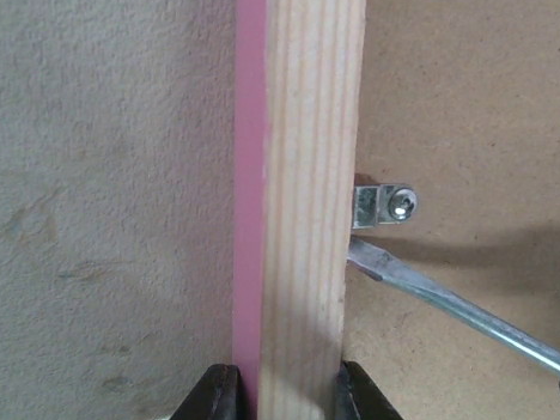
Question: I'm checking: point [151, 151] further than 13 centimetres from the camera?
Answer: No.

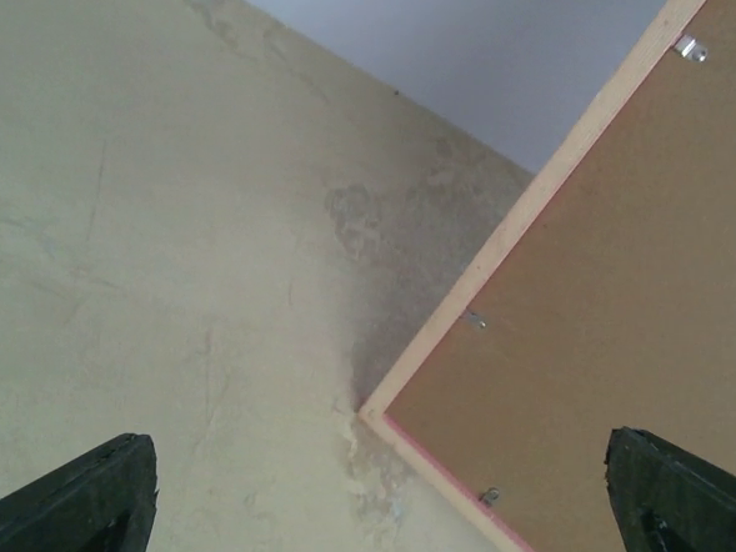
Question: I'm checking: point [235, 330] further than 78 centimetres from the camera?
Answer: No.

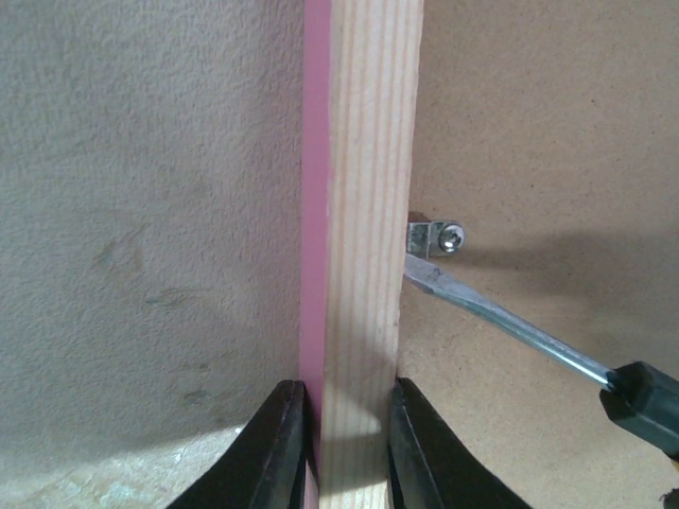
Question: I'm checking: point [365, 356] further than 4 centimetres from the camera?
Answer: Yes.

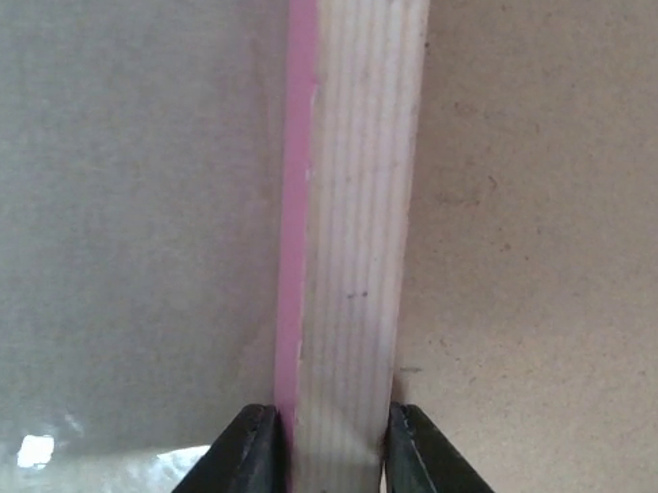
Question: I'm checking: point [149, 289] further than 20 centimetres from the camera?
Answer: No.

